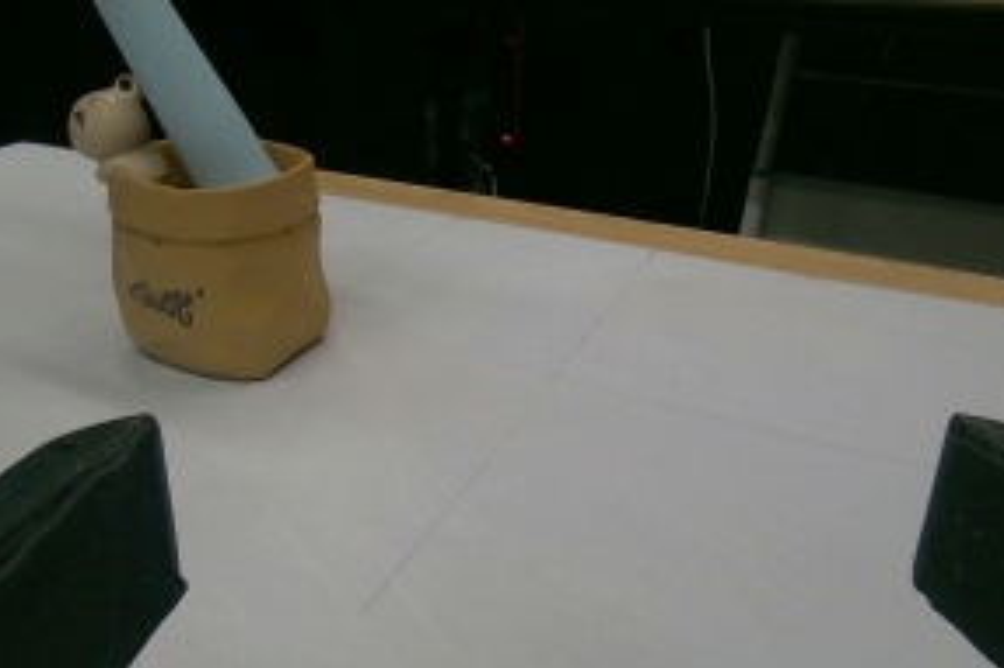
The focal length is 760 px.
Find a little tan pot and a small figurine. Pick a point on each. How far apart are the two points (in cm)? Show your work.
Little tan pot: at (218, 267), depth ≈ 27.1 cm
Small figurine: at (110, 131), depth ≈ 26.2 cm
Difference across the image ≈ 5.7 cm
Depth difference = 27.1 - 26.2 = 0.9 cm
Distance = √(difference across the image² + depth difference²) = √(5.7² + 0.9²) = 5.8 cm
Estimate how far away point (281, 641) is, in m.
0.193
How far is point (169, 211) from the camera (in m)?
0.261
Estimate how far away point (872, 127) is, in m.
1.461
